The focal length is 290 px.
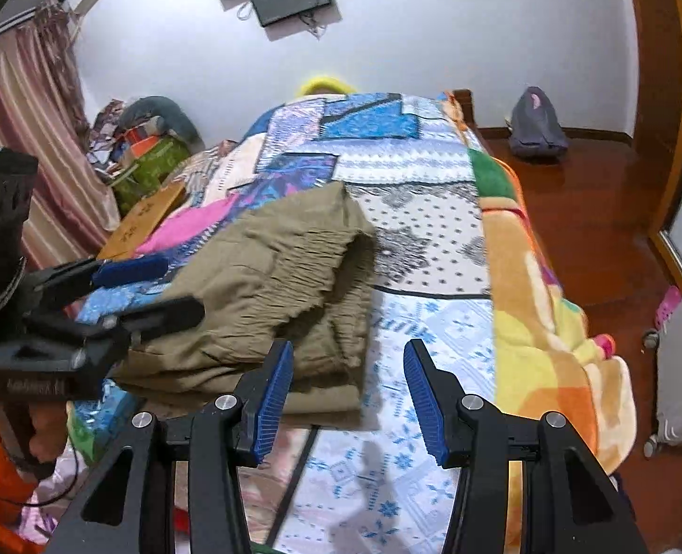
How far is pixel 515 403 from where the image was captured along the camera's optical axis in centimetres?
17.4

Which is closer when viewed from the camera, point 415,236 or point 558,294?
point 558,294

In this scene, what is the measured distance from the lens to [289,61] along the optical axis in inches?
50.68

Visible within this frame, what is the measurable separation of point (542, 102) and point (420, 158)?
1.365m

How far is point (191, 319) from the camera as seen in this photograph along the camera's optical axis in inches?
5.01

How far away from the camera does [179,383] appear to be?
168 mm

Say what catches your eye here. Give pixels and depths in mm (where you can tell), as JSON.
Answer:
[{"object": "pants", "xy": [279, 288]}, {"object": "grey bag", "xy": [538, 125], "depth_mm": 1081}, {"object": "bedspread", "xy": [428, 321], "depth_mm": 263}, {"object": "curtain", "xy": [34, 119]}]

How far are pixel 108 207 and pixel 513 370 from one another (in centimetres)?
218.9

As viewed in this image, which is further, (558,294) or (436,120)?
(436,120)

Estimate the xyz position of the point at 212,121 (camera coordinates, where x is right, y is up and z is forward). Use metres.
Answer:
(-0.846, 1.021, 1.586)

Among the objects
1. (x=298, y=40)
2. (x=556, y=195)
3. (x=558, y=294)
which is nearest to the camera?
(x=558, y=294)

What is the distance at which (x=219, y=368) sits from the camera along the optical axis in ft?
0.561

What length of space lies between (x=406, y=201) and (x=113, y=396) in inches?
17.17

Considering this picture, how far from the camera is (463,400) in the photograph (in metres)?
0.075

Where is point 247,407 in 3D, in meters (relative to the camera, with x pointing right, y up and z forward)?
(-0.028, -0.038, 0.077)

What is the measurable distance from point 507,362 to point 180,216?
696 millimetres

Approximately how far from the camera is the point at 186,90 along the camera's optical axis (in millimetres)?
1405

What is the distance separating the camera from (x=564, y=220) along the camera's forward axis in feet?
3.058
